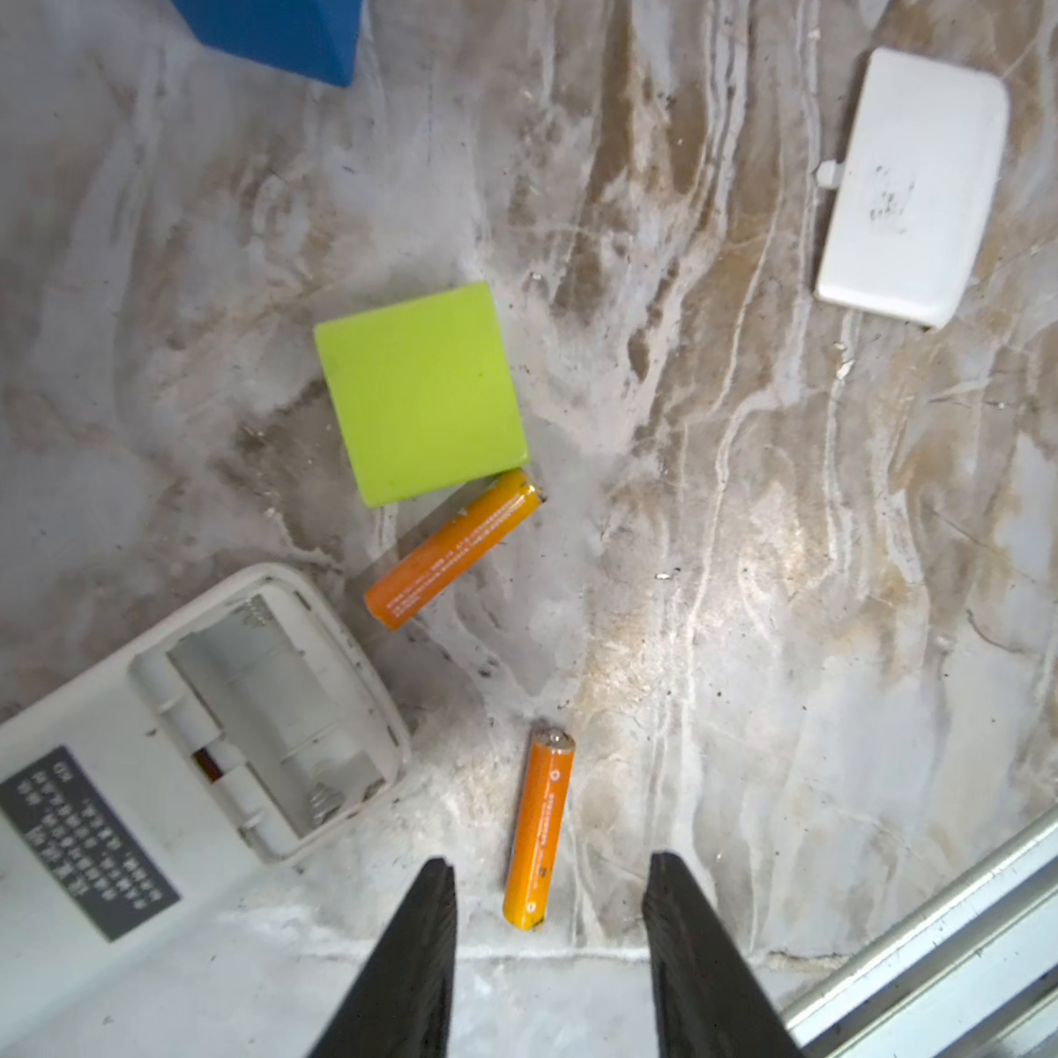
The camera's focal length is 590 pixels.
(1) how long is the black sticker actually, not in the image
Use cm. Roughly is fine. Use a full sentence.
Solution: The physical length of the black sticker comes to roughly 4 cm.
